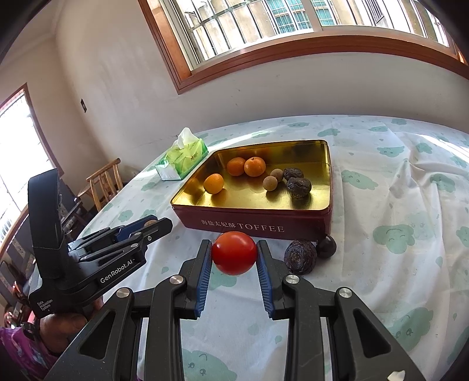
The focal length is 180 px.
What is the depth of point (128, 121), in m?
1.27
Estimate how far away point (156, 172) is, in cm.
57.0
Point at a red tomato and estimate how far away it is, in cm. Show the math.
Location: (233, 250)
Opposite edges: (234, 231), (234, 275)
Apparent size = 275 - 231 = 44 px
Real size ≈ 2.9 cm
Depth = focal length * real size / apparent size = 180 * 2.9 / 44 = 11.9 cm
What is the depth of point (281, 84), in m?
0.59
